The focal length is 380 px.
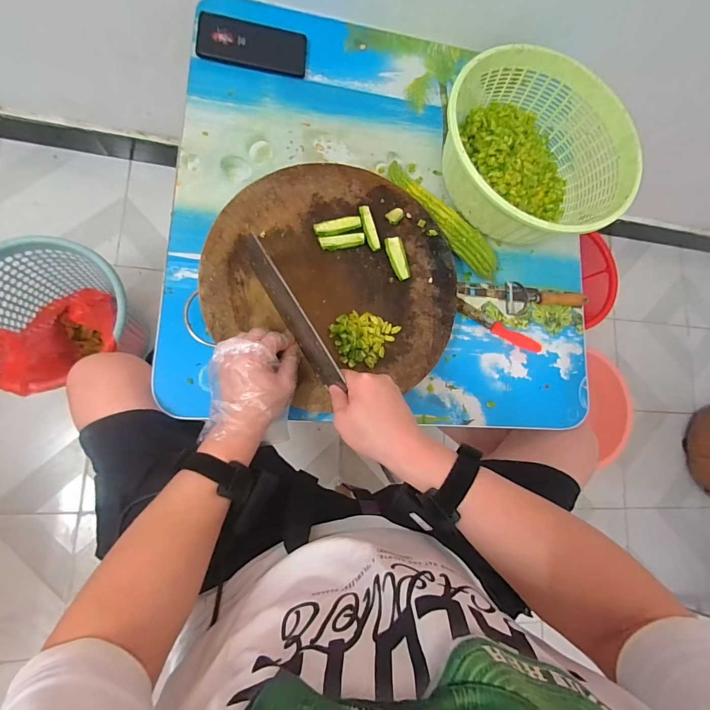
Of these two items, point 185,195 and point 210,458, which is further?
point 185,195

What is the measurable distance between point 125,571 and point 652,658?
374mm

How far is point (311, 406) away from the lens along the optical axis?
480 mm

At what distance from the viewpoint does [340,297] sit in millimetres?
507

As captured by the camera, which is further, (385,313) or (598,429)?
(598,429)

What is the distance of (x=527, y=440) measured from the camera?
638mm

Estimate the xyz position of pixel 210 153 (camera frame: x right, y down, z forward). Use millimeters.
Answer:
(-211, -293, 546)

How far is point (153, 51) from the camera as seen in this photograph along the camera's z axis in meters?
0.764

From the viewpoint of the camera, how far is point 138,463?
0.437 metres

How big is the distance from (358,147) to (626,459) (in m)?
1.116

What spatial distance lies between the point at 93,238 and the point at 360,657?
1.165 m

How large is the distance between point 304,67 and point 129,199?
2.056ft

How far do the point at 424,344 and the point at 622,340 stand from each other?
952 mm

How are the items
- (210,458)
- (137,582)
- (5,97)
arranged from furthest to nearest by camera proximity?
(5,97) > (210,458) > (137,582)

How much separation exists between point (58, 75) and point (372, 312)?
3.018 feet

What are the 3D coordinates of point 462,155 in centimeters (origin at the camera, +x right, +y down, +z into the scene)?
(13.9, -25.7, 48.4)

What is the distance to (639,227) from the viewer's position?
1.181 metres

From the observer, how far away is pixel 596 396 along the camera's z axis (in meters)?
1.062

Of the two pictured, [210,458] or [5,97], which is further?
[5,97]

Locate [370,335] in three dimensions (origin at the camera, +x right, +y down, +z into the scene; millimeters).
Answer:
(21, -26, 500)

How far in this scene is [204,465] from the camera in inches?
14.84

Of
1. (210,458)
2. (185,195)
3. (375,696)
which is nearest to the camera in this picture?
(375,696)

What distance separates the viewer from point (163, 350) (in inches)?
19.57
